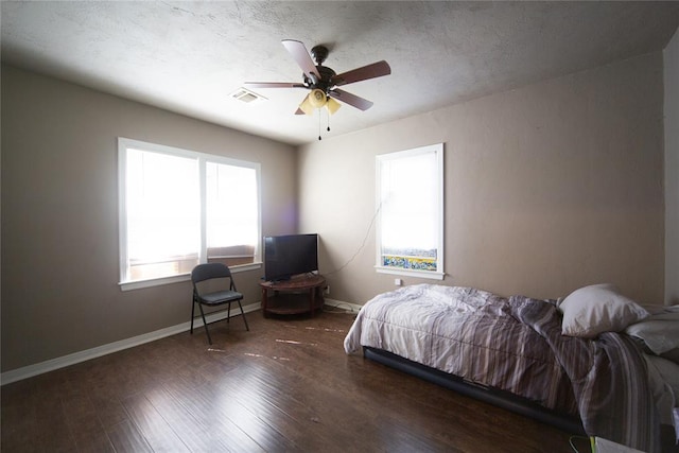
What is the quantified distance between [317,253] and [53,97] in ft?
11.5

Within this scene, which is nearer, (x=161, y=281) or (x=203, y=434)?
(x=203, y=434)

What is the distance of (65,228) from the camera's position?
2559mm

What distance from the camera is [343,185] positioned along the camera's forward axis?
13.9 ft

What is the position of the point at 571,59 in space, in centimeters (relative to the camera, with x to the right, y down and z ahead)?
(200, -144, 229)

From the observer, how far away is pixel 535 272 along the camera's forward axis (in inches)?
108

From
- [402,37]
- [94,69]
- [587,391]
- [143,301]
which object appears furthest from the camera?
[143,301]

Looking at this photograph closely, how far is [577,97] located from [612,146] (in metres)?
0.56

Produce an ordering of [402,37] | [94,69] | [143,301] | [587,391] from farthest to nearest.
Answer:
[143,301], [94,69], [402,37], [587,391]

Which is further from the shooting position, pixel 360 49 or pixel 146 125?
pixel 146 125

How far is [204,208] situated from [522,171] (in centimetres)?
386

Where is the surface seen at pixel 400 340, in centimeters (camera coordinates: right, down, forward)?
(54, 100, 234)

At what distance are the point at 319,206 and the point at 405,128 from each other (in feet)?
6.05

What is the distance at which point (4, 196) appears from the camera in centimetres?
226

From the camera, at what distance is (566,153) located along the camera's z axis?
2.60m

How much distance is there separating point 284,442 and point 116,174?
10.1ft

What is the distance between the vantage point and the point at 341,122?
12.2ft

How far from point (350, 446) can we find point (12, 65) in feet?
13.2

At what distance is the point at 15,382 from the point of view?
2.26 meters

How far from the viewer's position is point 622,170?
2359 millimetres

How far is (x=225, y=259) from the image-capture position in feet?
12.7

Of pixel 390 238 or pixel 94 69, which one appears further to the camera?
pixel 390 238

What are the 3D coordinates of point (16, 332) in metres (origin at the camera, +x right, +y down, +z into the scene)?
(-2.80, 0.92, 2.30)
